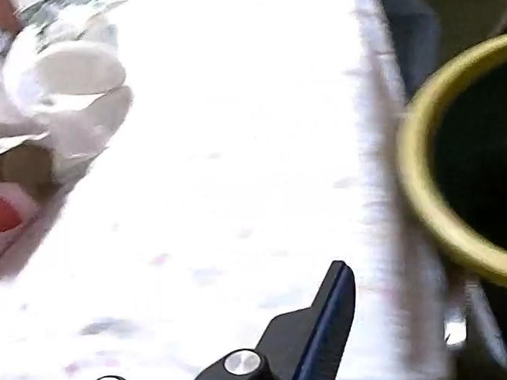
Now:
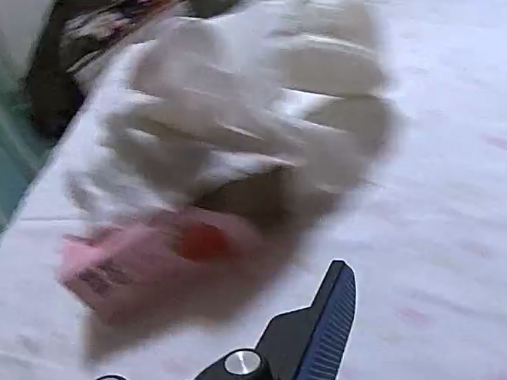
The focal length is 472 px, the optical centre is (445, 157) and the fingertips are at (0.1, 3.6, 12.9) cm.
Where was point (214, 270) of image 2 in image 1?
[12, 237]
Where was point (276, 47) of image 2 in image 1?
[40, 58]
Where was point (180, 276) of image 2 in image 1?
out of view
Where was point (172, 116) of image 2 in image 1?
out of view
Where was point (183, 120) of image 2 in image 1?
out of view
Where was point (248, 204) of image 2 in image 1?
[26, 179]
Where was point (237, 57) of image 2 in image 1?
[10, 71]
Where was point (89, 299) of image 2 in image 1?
out of view
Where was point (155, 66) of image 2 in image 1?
out of view
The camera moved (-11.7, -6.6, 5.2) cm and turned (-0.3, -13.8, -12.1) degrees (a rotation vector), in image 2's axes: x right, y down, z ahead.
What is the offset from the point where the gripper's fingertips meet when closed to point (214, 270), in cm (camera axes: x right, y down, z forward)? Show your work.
In image 1: (12, 237)
Lens distortion: too large to triangulate
Depth ≈ 24.1 cm
Right of the camera ≈ -13.2 cm
Down from the camera ≈ 6.4 cm
Offset = (right, down, depth) - fingertips = (-13.2, 6.4, 24.1) - (0.1, 3.6, 12.9) = (-13.3, 2.8, 11.2) cm
Would the fingertips close on that exact spot? no
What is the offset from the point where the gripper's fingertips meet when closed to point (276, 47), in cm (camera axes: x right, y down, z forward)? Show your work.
In image 1: (40, 58)
Lens distortion: too large to triangulate
Depth ≈ 25.9 cm
Right of the camera ≈ -9.9 cm
Down from the camera ≈ -6.4 cm
Offset = (right, down, depth) - fingertips = (-9.9, -6.4, 25.9) - (0.1, 3.6, 12.9) = (-10.0, -10.0, 13.0) cm
Would the fingertips close on that exact spot? no
